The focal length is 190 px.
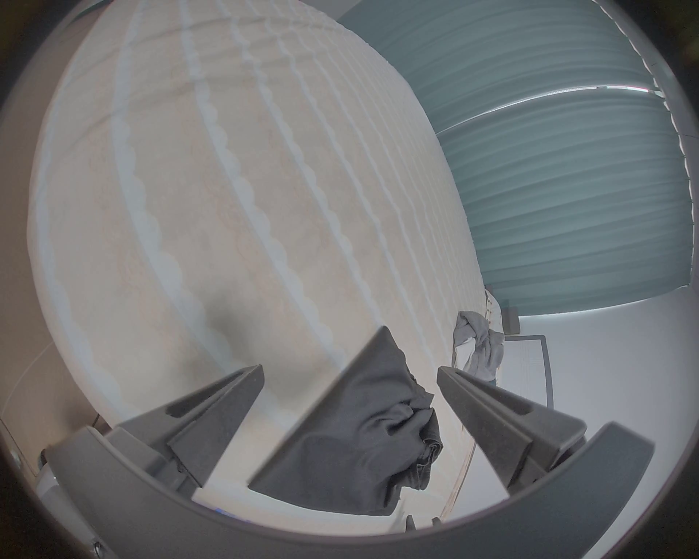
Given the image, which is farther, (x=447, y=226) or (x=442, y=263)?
(x=447, y=226)

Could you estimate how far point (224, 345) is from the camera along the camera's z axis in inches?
4.29

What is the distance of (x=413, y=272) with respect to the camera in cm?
32.0

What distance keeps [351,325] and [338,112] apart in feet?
1.017

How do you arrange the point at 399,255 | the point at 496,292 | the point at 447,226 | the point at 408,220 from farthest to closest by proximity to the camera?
the point at 496,292, the point at 447,226, the point at 408,220, the point at 399,255

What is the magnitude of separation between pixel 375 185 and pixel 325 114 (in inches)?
5.02

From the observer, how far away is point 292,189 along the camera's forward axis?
0.166 metres

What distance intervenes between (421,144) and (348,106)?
440 mm

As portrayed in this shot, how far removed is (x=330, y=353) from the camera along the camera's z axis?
0.566ft

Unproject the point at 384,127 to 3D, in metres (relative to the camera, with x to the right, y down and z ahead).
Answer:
(0.078, -0.336, 0.343)

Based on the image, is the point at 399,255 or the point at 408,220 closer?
the point at 399,255

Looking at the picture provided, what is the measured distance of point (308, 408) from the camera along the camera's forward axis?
146mm

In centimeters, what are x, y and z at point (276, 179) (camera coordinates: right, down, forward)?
(-6.6, -9.1, 15.4)

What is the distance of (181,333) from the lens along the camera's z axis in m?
0.090

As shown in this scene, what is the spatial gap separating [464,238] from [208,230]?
0.986 metres

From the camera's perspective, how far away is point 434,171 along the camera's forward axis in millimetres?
598

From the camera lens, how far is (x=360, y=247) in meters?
0.224

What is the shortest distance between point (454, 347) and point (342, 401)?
418 millimetres

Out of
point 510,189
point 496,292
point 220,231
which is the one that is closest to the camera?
point 220,231

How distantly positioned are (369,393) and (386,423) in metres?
0.048

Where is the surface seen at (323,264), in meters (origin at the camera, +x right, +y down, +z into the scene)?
(-0.025, -0.015, 0.181)

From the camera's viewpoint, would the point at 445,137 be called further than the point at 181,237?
Yes

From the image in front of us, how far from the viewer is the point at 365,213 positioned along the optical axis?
241mm
